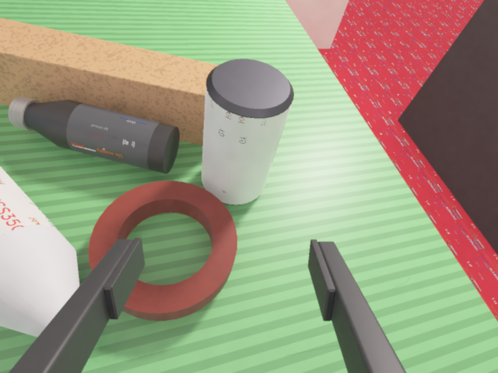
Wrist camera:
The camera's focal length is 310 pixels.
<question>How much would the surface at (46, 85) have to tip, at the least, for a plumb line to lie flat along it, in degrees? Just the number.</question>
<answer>0</answer>
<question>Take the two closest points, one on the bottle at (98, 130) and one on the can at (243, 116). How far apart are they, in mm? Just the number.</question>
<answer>32</answer>
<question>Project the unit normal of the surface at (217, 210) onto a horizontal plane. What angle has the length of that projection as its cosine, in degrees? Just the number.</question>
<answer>90</answer>
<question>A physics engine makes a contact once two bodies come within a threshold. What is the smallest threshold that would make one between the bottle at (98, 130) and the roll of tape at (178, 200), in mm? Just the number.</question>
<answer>14</answer>
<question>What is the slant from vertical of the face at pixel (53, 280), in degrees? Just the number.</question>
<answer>49</answer>
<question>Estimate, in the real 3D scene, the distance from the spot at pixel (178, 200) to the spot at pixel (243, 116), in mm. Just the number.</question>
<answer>104</answer>
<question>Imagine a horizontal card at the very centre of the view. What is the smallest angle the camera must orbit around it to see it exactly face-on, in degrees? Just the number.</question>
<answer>36</answer>
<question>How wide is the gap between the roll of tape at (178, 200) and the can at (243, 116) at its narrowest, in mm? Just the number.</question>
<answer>8</answer>
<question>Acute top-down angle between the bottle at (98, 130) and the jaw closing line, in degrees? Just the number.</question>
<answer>11</answer>
